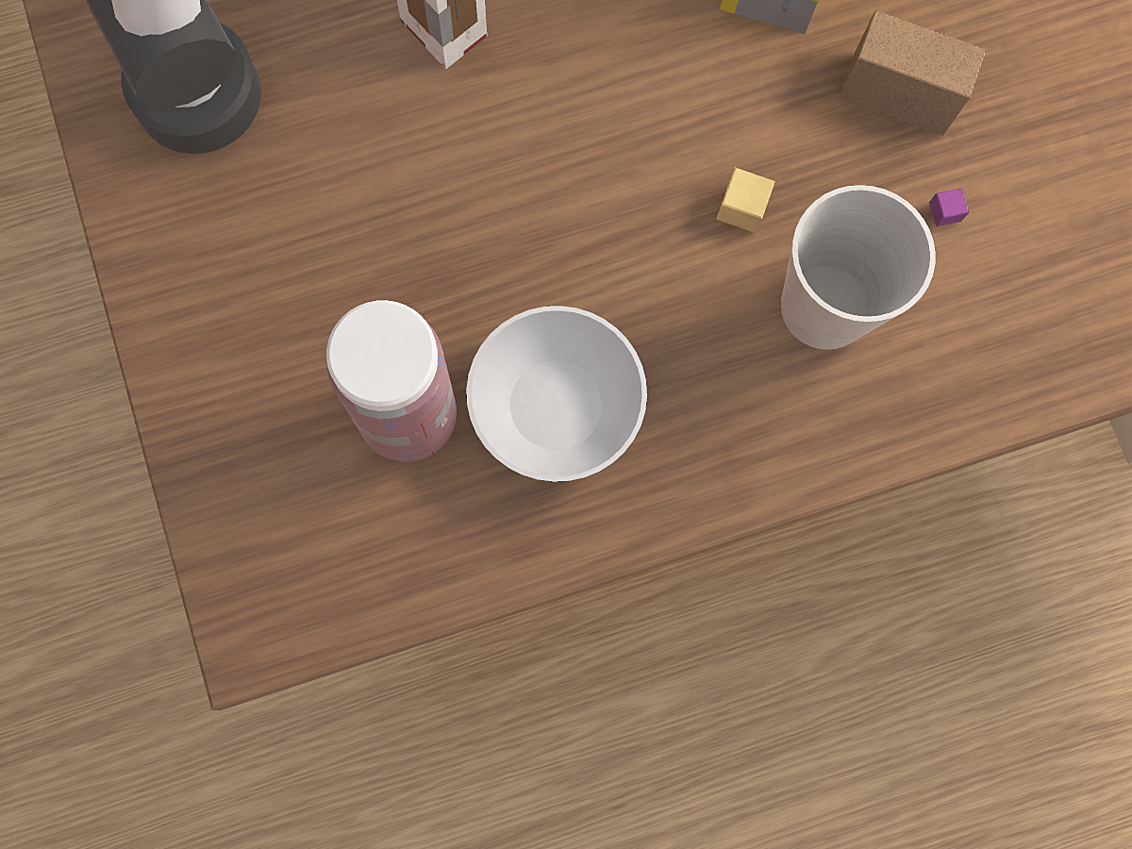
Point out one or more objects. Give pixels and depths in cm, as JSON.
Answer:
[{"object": "box", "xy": [911, 73], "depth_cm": 82.8}, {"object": "cup", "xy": [855, 265], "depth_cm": 84.1}]

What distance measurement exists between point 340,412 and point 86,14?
323 millimetres

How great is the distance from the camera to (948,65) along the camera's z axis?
829 millimetres

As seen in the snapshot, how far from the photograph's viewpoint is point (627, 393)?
819 millimetres

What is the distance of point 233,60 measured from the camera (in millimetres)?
792

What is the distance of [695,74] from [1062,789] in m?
0.91

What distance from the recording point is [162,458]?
2.699ft

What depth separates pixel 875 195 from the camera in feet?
2.51

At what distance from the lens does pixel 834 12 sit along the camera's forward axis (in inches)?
35.34

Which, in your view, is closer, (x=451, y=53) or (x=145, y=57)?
(x=145, y=57)

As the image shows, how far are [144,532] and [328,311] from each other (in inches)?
26.78

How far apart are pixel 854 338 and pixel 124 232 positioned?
1.527 ft

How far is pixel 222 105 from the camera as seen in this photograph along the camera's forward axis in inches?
32.90

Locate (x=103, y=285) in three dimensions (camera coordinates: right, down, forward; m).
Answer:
(-0.294, -0.088, 0.845)

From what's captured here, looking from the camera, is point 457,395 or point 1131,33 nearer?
point 457,395

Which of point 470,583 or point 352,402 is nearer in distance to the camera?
point 352,402

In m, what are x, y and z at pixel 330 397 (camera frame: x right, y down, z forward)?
(-0.147, -0.017, 0.833)

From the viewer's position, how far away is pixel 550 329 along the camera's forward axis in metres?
0.83
